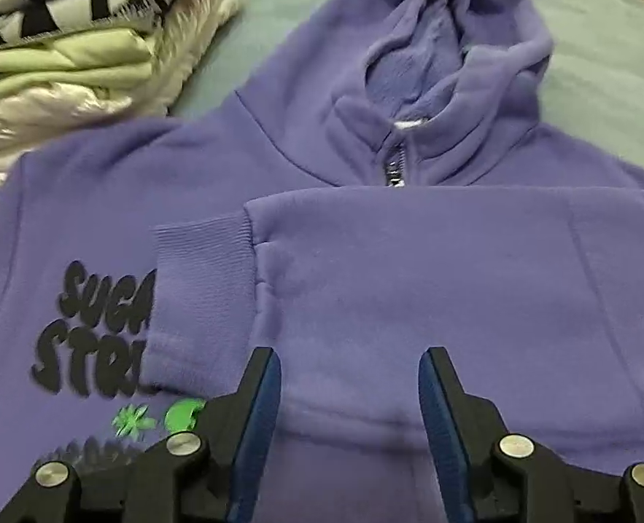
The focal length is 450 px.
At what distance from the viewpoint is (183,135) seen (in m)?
0.26

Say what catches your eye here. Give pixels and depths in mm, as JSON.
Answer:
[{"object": "purple hoodie", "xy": [492, 280], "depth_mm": 222}, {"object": "ribbed cuff", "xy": [200, 294], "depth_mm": 196}]

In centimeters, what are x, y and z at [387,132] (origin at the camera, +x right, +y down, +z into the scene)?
(4.1, -8.1, 27.0)

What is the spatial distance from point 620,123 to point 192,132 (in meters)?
0.36

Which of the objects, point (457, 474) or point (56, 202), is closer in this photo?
point (457, 474)

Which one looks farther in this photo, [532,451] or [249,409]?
[249,409]

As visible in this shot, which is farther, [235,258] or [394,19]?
[394,19]

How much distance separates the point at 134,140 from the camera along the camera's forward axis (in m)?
0.25

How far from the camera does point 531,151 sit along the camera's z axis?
283 millimetres

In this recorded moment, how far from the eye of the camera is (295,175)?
0.26 m

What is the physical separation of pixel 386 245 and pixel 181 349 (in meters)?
0.12

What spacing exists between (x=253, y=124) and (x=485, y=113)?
5.74 inches

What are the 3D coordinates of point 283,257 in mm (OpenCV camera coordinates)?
(-19, -2, 220)

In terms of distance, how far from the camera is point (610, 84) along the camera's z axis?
368 mm

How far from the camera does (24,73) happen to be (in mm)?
209

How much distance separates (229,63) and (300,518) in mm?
337

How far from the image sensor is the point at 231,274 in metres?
0.20

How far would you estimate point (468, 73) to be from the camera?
0.26 metres
